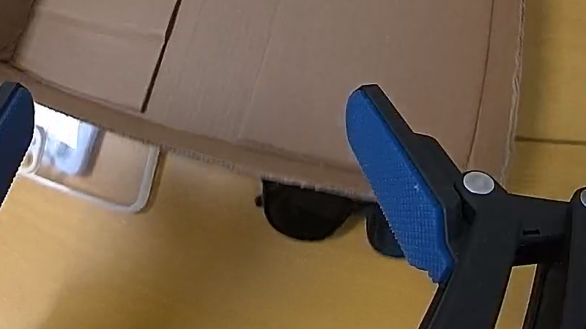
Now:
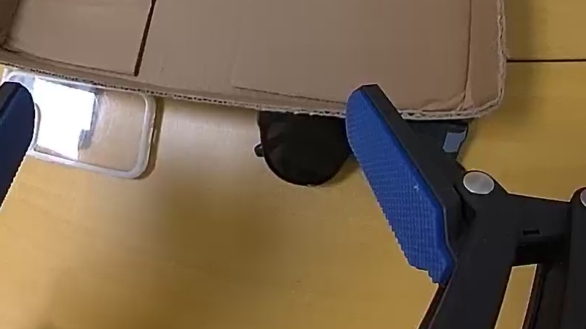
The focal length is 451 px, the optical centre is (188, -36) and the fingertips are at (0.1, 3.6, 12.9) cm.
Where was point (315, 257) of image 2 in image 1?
[304, 305]
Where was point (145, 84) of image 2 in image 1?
[151, 123]
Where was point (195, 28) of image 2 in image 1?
[207, 73]
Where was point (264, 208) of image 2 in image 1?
[260, 253]
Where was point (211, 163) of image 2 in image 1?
[211, 208]
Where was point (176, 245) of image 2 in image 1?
[171, 280]
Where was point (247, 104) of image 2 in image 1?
[252, 166]
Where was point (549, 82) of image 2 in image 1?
[548, 162]
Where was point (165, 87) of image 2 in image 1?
[172, 129]
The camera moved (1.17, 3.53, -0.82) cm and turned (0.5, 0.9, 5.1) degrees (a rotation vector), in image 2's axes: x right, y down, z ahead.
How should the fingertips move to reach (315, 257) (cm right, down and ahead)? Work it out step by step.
Same point in image 1: (304, 305)
Lens distortion: too large to triangulate
Depth: about 24.1 cm
Right of the camera: about 8.3 cm
Down from the camera: about 19.3 cm
Offset = (right, down, depth) - fingertips = (8.3, 19.3, 24.1) - (0.1, 3.6, 12.9) = (8.2, 15.7, 11.2) cm
Would closing now pinch that exact spot? no
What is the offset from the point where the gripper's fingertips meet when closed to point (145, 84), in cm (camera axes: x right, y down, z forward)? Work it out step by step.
Same point in image 1: (151, 123)
Lens distortion: too large to triangulate
Depth: about 34.3 cm
Right of the camera: about -3.4 cm
Down from the camera: about 9.5 cm
Offset = (right, down, depth) - fingertips = (-3.4, 9.5, 34.3) - (0.1, 3.6, 12.9) = (-3.5, 5.9, 21.4) cm
Would closing now pinch that exact spot? no
